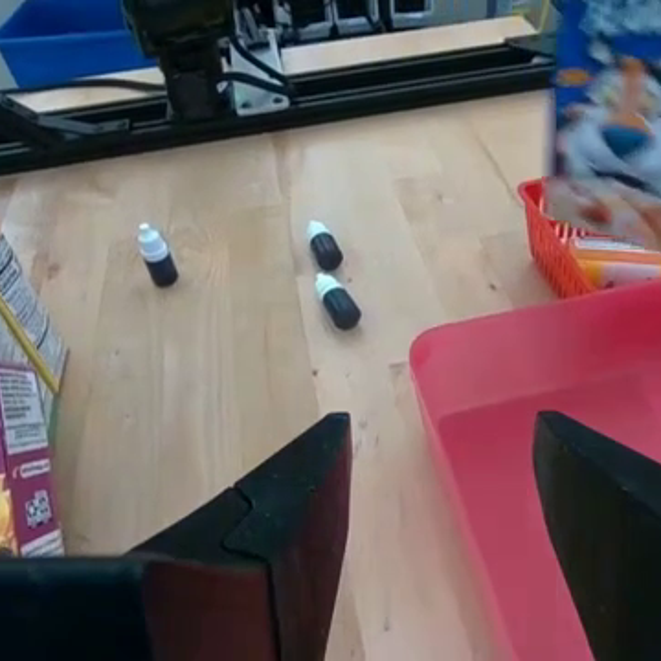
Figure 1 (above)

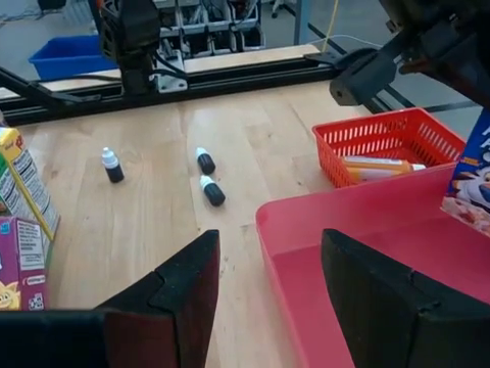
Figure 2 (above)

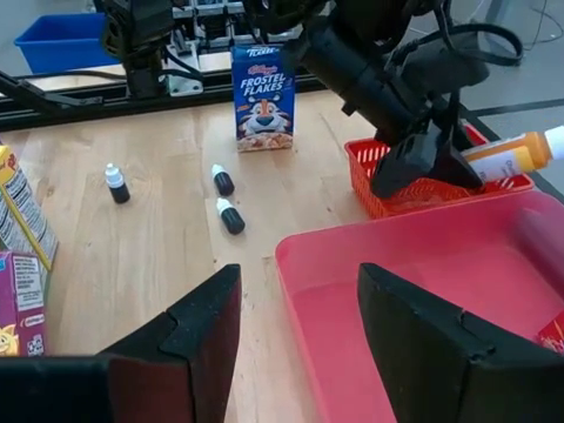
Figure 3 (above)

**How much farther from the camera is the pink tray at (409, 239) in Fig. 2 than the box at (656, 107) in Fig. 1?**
0.128 m

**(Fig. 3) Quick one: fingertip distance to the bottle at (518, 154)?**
0.310 m

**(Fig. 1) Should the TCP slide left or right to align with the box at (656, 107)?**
right

